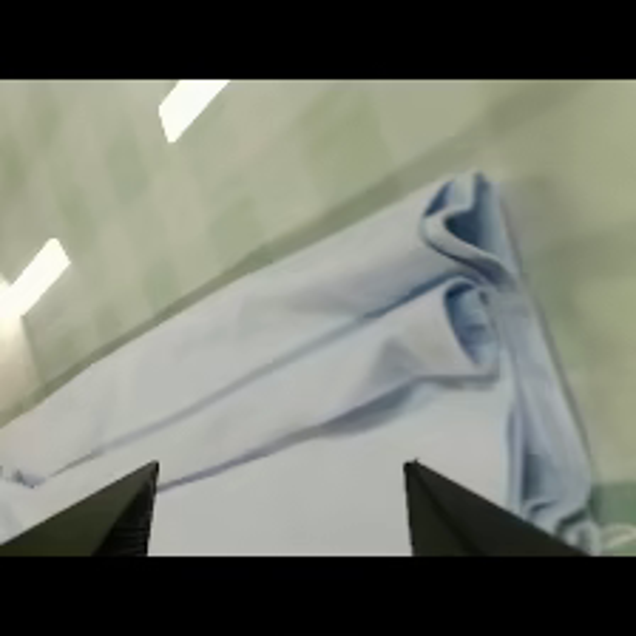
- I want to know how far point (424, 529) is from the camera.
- Around 177 mm.
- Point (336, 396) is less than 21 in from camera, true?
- Yes
